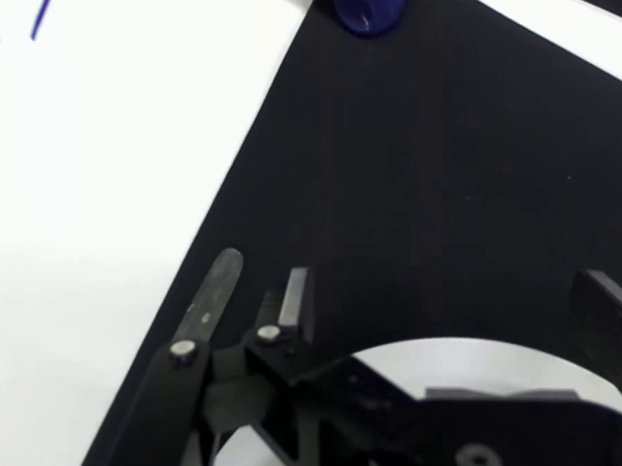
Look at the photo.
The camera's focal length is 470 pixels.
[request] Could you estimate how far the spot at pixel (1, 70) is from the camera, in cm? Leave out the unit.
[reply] 22.0
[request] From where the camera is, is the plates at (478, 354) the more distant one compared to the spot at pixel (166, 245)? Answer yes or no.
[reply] No
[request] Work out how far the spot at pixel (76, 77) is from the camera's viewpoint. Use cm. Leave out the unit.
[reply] 21.7
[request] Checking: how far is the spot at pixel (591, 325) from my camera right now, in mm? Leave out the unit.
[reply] 140
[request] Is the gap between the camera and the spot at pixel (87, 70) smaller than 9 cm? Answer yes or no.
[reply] No
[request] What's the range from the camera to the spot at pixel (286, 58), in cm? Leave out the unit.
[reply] 20.5
